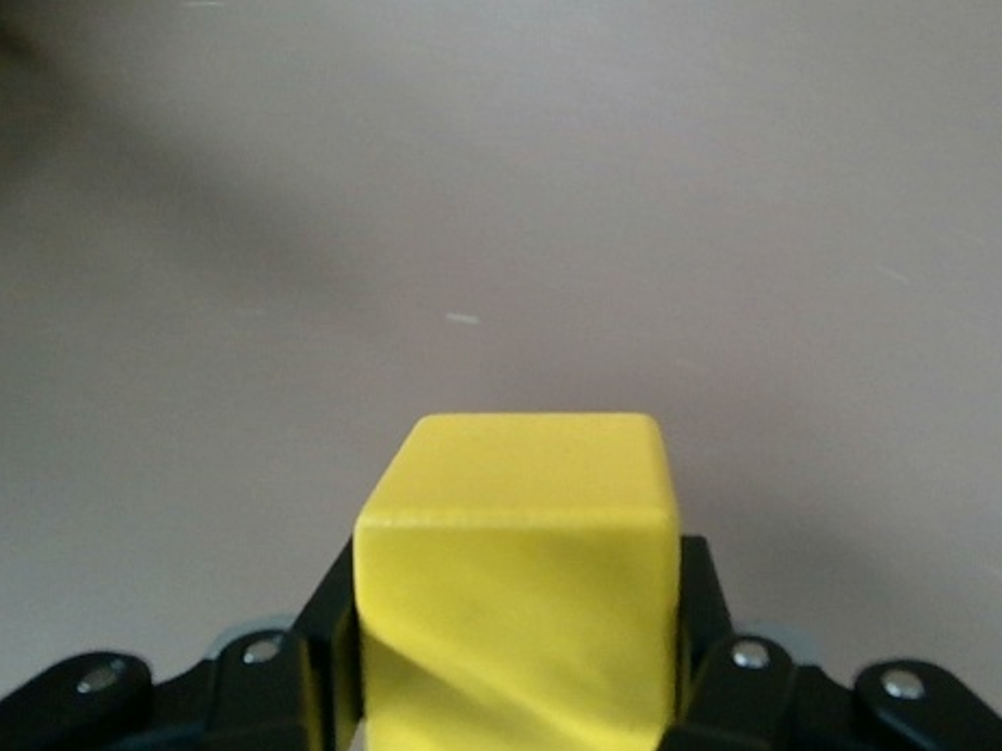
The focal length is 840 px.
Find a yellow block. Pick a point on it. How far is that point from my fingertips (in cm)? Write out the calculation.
Where the fingertips would meet: pixel (534, 581), depth ≈ 16.4 cm
Yellow block: pixel (520, 533), depth ≈ 12.3 cm
Ahead = object depth - fingertip depth = 12.3 - 16.4 = -4.1 cm
Right of the fingertips ≈ 0.1 cm
Down from the fingertips ≈ -2.2 cm
Distance = √(ahead² + right² + down²) = √((-4.1)² + 0.1² + (-2.2)²) = 4.7 cm
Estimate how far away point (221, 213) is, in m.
0.390
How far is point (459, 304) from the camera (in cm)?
38.2
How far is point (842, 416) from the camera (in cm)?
36.9
